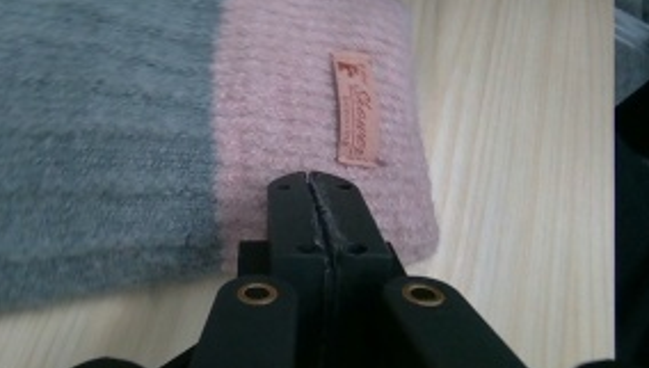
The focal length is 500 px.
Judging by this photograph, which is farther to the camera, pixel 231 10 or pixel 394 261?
pixel 231 10

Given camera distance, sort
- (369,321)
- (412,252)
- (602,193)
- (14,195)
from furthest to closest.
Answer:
1. (602,193)
2. (412,252)
3. (14,195)
4. (369,321)

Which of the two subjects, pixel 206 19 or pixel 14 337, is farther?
pixel 206 19

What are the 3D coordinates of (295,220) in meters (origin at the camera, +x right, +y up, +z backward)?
(-0.005, -0.006, -0.086)

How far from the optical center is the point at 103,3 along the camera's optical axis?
127 millimetres

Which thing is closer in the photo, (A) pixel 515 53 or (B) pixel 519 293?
(B) pixel 519 293

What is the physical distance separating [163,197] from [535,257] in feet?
0.352

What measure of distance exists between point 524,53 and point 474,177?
0.056m

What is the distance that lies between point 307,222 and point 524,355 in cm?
8.7

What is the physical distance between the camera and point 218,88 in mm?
131

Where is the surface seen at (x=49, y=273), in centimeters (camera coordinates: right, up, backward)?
(-5.9, -1.9, -10.1)

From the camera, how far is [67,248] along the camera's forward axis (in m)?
0.104

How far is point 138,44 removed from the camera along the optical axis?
12.6cm

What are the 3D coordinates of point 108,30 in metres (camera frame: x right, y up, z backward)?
(-0.057, 0.040, -0.124)

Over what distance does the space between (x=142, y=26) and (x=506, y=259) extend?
0.394ft

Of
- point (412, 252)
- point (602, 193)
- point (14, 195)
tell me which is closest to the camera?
point (14, 195)

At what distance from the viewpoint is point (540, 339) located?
0.143 meters

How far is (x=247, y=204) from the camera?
0.350ft

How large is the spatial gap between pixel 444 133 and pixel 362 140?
0.095 ft

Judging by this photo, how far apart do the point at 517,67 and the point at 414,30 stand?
1.55 inches

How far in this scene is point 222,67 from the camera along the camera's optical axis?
0.134 m

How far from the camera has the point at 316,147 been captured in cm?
13.5

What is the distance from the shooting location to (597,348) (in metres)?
0.149
